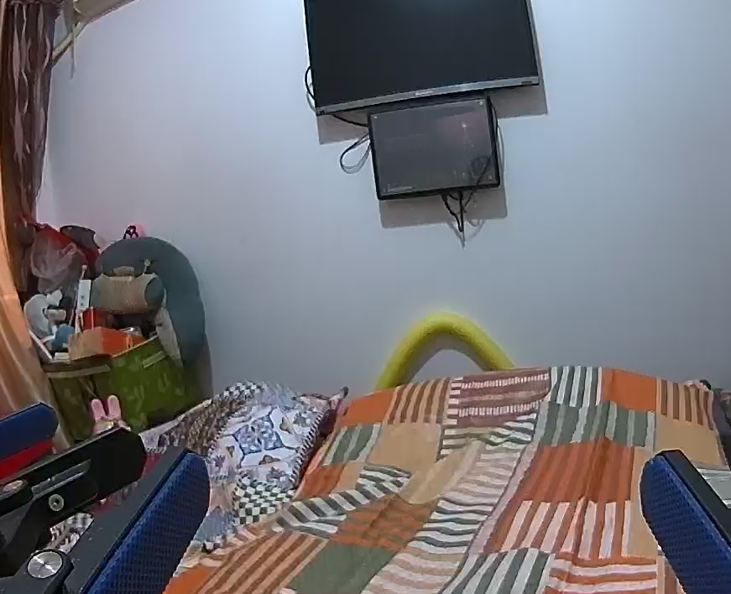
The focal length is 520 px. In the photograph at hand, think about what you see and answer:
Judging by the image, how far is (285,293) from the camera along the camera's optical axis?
1.85m

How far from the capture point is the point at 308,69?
1.66 metres

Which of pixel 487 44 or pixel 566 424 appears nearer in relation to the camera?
pixel 566 424

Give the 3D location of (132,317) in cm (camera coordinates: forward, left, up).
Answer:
(179.9, 87.3, -7.0)

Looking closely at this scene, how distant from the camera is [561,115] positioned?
1.49m

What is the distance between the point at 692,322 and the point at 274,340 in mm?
1495

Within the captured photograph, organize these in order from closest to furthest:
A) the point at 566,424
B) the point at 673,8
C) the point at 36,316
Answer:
the point at 566,424 < the point at 673,8 < the point at 36,316

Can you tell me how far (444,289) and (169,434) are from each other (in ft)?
3.27

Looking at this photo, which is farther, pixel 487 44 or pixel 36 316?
pixel 36 316

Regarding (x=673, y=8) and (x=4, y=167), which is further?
(x=4, y=167)

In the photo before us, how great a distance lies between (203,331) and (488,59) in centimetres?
132.7

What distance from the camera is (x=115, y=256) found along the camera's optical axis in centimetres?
187.6

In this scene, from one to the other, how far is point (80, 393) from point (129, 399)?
0.659 feet

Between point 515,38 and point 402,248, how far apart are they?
30.76 inches

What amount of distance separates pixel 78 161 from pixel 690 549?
2413 mm

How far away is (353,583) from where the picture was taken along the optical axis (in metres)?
0.51

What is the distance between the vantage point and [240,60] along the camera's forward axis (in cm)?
172.2

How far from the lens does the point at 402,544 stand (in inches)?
22.45

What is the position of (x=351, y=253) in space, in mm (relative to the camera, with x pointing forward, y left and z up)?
(1760, 49, 146)

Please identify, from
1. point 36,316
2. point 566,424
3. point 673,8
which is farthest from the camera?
point 36,316

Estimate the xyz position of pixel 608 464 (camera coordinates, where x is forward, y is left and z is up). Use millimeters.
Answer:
(640, -335, -234)

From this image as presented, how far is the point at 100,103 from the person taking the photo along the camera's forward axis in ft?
6.25

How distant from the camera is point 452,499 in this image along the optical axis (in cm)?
65.4
